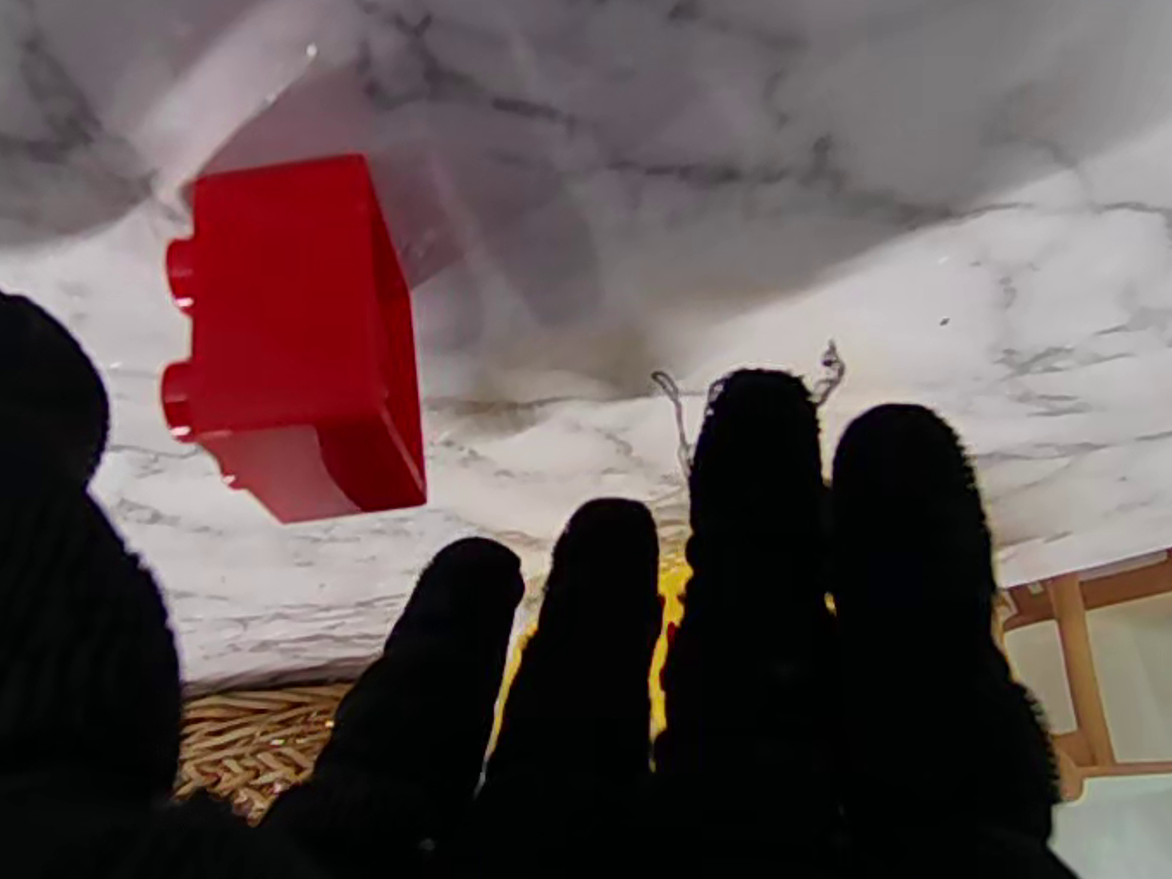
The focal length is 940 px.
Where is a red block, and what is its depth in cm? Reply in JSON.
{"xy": [296, 399], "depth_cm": 9.3}
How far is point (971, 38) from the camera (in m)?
0.102
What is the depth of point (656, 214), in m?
0.124
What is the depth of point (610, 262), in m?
0.133
